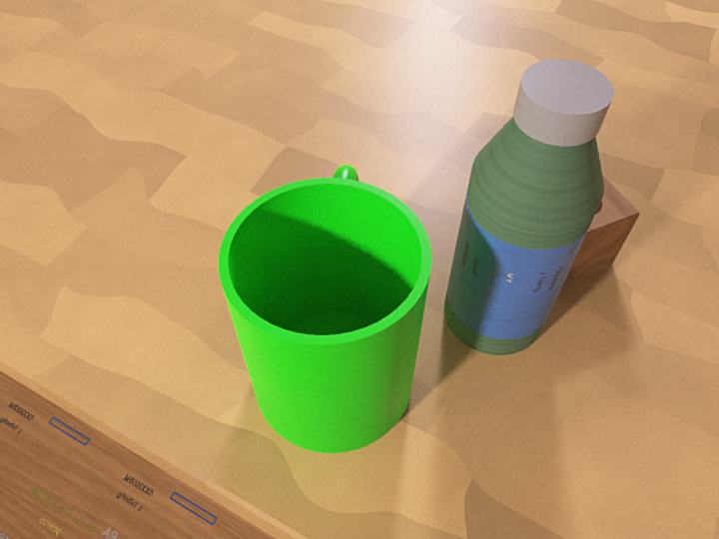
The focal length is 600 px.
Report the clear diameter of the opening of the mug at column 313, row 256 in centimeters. 6.7 cm
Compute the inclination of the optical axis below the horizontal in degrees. 53 deg
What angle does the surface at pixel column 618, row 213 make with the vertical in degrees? 90 deg
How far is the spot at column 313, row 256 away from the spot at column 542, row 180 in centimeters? 10.3 cm
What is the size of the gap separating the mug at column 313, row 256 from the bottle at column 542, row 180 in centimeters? 2.6 cm
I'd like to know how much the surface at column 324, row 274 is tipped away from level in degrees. 90 deg
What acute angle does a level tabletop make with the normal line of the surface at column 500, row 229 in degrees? 0 deg
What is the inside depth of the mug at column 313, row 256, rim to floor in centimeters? 9.0 cm
